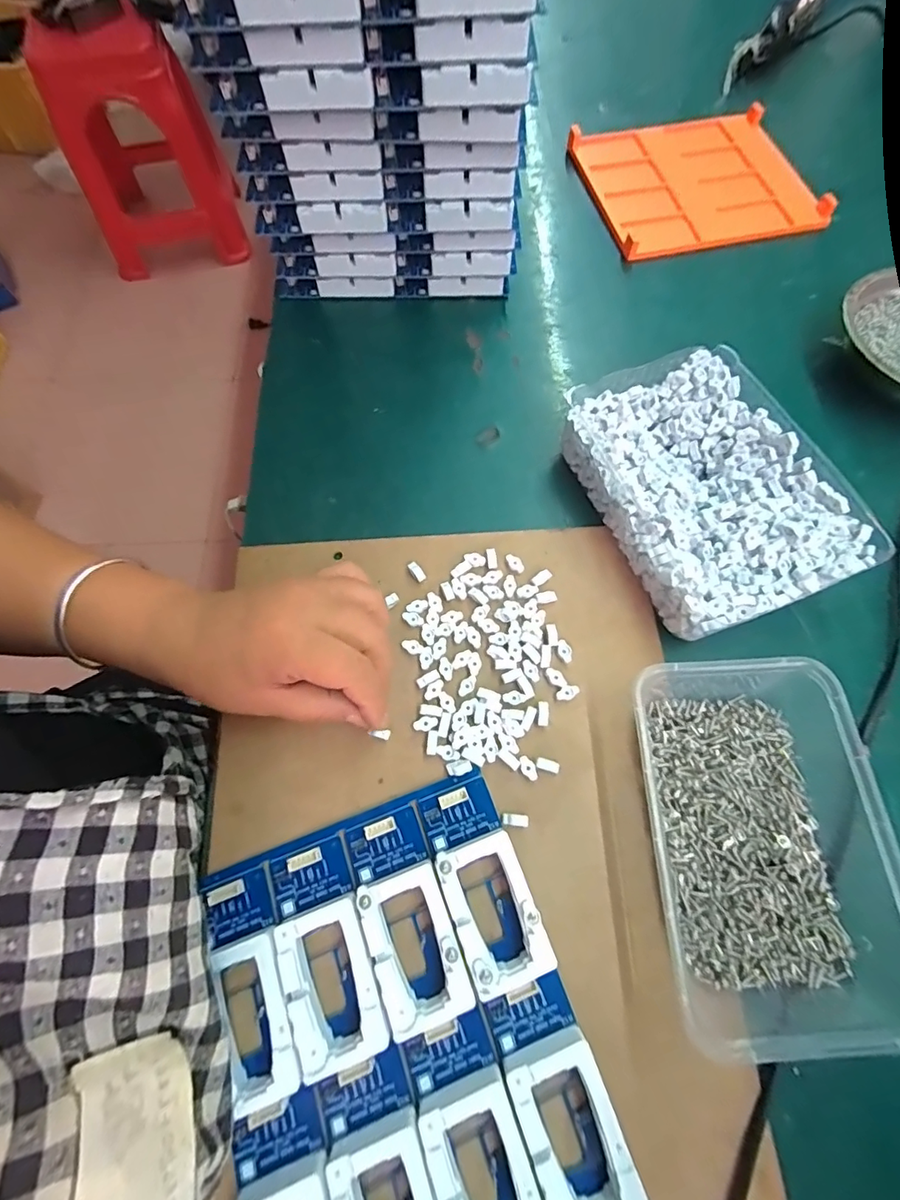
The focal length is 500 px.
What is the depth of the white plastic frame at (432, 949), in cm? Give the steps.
Edge pixels: (388, 878), (438, 1030)
Actual size ≈ 7.7 cm
Size in the image = √((438 - 388)² + (1030 - 878)²) = 160 px
Depth = focal length · actual size / size in the image = 500 · 7.7 / 160 = 24.1 cm
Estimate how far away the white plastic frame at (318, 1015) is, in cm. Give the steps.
Edge pixels: (308, 912), (351, 1070)
Actual size ≈ 7.7 cm
Size in the image = √((351 - 308)² + (1070 - 912)²) = 164 px
Depth = focal length · actual size / size in the image = 500 · 7.7 / 164 = 23.5 cm
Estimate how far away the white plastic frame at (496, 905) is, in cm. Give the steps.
Edge pixels: (468, 843), (524, 996)
Actual size ≈ 8.0 cm
Size in the image = √((524 - 468)² + (996 - 843)²) = 163 px
Depth = focal length · actual size / size in the image = 500 · 8.0 / 163 = 24.5 cm
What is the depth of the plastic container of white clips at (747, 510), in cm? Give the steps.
Edge pixels: (645, 364), (791, 605)
Actual size ≈ 18.0 cm
Size in the image = √((791 - 645)² + (605 - 364)²) = 282 px
Depth = focal length · actual size / size in the image = 500 · 18.0 / 282 = 31.9 cm
